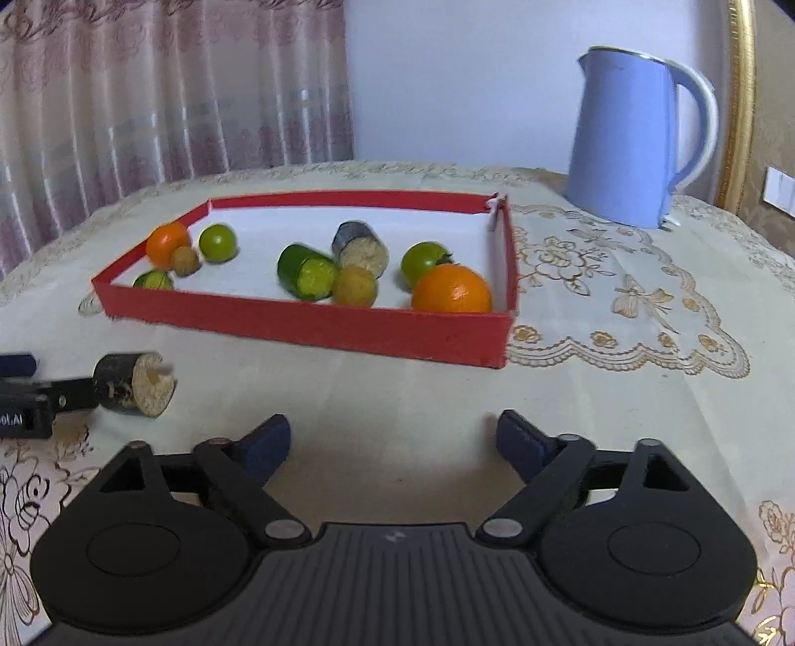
1. Distance of the blue kettle from the lens? In mm, please.
~366 millimetres.
2. how long is the thing, the small orange @ (x=448, y=288)
In mm, please.
~40 millimetres.
